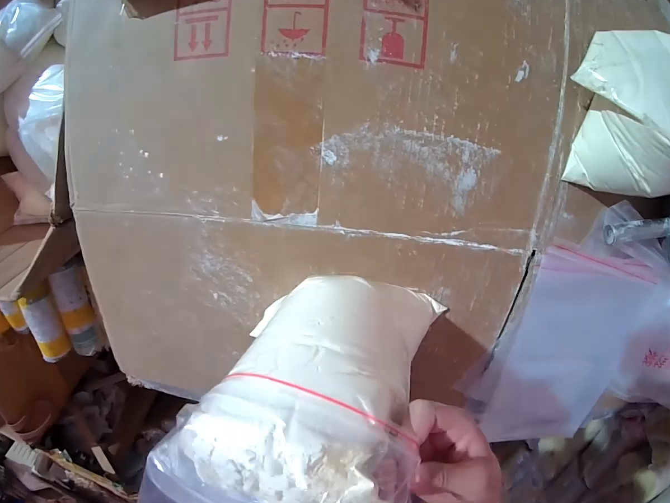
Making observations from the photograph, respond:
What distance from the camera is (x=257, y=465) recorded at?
6.10 inches

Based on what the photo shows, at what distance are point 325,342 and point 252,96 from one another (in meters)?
0.188

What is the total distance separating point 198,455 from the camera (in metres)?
0.163

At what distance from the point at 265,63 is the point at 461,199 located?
0.188 m

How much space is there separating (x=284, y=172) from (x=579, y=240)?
29.0 cm

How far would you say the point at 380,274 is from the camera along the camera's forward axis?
305mm

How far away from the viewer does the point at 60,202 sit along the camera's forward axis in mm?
307

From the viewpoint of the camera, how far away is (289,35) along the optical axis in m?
0.221

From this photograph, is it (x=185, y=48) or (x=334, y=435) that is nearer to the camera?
(x=334, y=435)

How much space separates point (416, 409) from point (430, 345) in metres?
0.164

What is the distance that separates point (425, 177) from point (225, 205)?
16.6cm

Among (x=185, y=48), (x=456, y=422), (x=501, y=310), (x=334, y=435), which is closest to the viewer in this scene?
(x=334, y=435)

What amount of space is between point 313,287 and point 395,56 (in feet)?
0.618

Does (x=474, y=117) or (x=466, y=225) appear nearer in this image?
(x=474, y=117)

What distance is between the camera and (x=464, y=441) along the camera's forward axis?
196mm

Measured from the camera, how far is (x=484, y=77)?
22.8 cm

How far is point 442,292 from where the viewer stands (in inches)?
12.28

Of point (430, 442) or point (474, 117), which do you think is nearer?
point (430, 442)

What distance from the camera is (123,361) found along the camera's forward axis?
38.2 cm

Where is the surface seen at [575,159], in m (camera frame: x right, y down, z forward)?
(0.214, -0.084, 0.244)

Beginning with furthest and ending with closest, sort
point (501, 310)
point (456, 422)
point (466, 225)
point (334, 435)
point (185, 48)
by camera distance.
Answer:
point (501, 310) > point (466, 225) > point (185, 48) > point (456, 422) > point (334, 435)

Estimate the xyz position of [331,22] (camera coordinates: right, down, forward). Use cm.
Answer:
(0.1, -17.1, 21.6)

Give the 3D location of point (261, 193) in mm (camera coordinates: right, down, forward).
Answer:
(-59, -47, 275)
